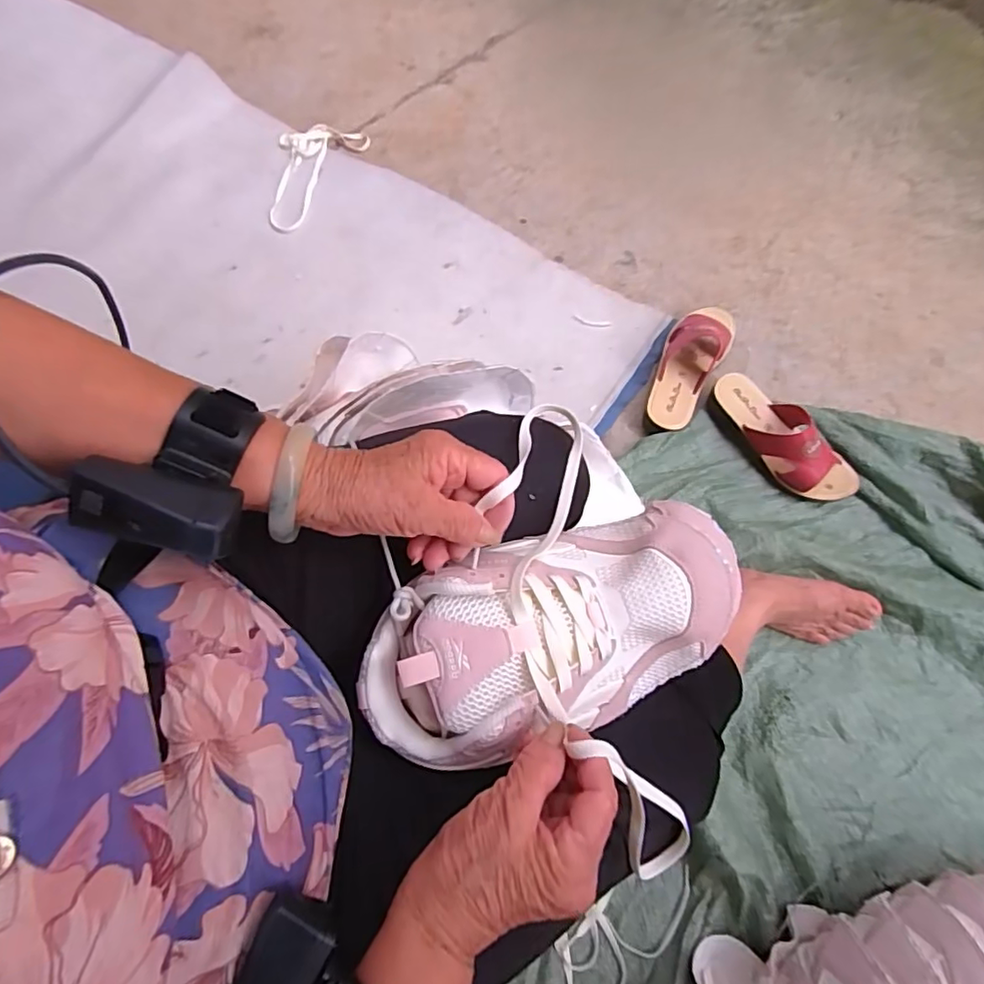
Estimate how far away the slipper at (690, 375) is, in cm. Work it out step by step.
Edge pixels: (718, 308), (651, 427)
Physical size parallel to the image plane ≈ 19.7 cm
Size in pixels = √((718 − 651)² + (427 − 308)²) = 137 px
Focal length ≈ 570 px
Depth = focal length × physical size ÷ size in pixels = 570 × 19.7 ÷ 137 = 82.0 cm
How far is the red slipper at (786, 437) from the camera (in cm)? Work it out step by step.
Edge pixels: (732, 372), (836, 501)
Physical size parallel to the image plane ≈ 22.6 cm
Size in pixels = √((836 − 732)² + (501 − 372)²) = 166 px
Depth = focal length × physical size ÷ size in pixels = 570 × 22.6 ÷ 166 = 77.6 cm
